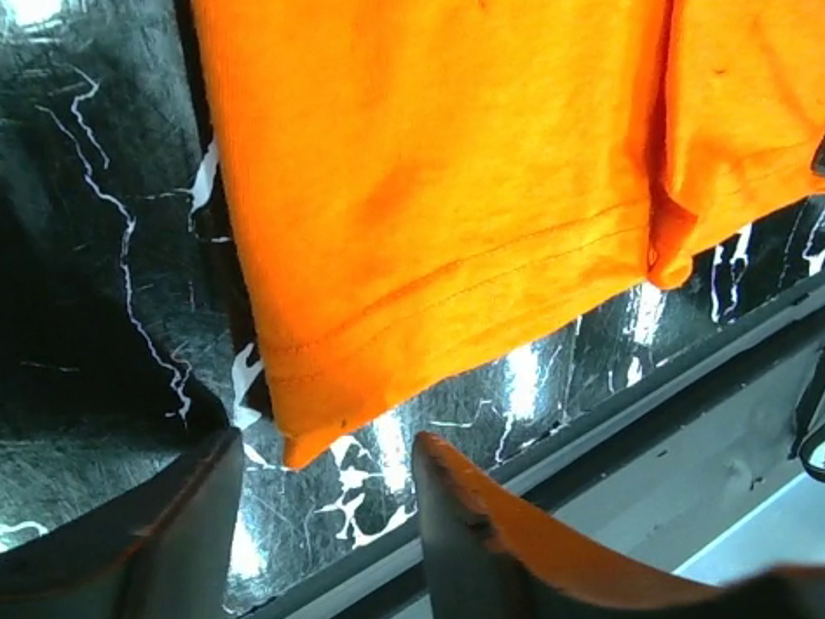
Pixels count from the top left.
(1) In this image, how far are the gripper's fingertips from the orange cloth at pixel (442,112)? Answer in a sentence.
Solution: The orange cloth at pixel (442,112) sits 0.07 m from the gripper's fingertips.
